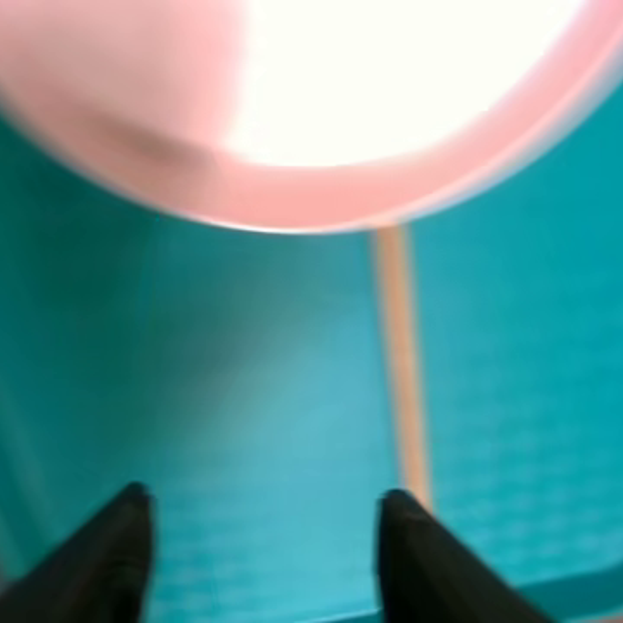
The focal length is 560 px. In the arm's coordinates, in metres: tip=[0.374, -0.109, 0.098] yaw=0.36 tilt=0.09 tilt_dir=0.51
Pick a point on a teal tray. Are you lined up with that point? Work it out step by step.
Teal tray: at (544, 346)
Where the gripper would land: (237, 281)
Gap right in the image: about 0.116 m
Gap up in the image: about -0.031 m
Image right, in the arm's axes = (cos(yaw), sin(yaw)) = (cos(0.36), sin(0.36)) = (0.936, 0.352)
Image up, in the arm's axes = (-sin(yaw), cos(yaw)) = (-0.352, 0.936)
Move = gap right * image right + gap up * image up = 0.116 * (0.936, 0.352) + (-0.031) * (-0.352, 0.936) = (0.119, 0.012) m
New position = tip + move = (0.374, -0.109) + (0.119, 0.012) = (0.493, -0.097) m
Length of the move = sqrt(0.119^2 + 0.012^2) = 0.120 m
Lined up (within 0.02 m)? 0.120 >= 0.02, so no
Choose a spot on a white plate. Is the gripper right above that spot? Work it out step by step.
White plate: at (317, 104)
Where the gripper would land: (237, 281)
Gap right in the image: about 0.022 m
Gap up in the image: about 0.057 m
Image right, in the arm's axes = (cos(yaw), sin(yaw)) = (cos(0.36), sin(0.36)) = (0.936, 0.352)
Image up, in the arm's axes = (-sin(yaw), cos(yaw)) = (-0.352, 0.936)
Move = gap right * image right + gap up * image up = 0.022 * (0.936, 0.352) + 0.057 * (-0.352, 0.936) = (0.001, 0.061) m
New position = tip + move = (0.374, -0.109) + (0.001, 0.061) = (0.375, -0.048) m
Length of the move = sqrt(0.001^2 + 0.061^2) = 0.061 m
Lined up (within 0.02 m)? 0.061 >= 0.02, so no
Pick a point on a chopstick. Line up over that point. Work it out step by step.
Chopstick: at (402, 362)
Where the gripper would land: (237, 281)
Gap right in the image: about 0.061 m
Gap up in the image: about -0.035 m
Image right, in the arm's axes = (cos(yaw), sin(yaw)) = (cos(0.36), sin(0.36)) = (0.936, 0.352)
Image up, in the arm's axes = (-sin(yaw), cos(yaw)) = (-0.352, 0.936)
Move = gap right * image right + gap up * image up = 0.061 * (0.936, 0.352) + (-0.035) * (-0.352, 0.936) = (0.069, -0.011) m
New position = tip + move = (0.374, -0.109) + (0.069, -0.011) = (0.443, -0.120) m
Length of the move = sqrt(0.069^2 + (-0.011)^2) = 0.070 m
Lined up before the move (within 0.02 m)? 0.070 >= 0.02, so no
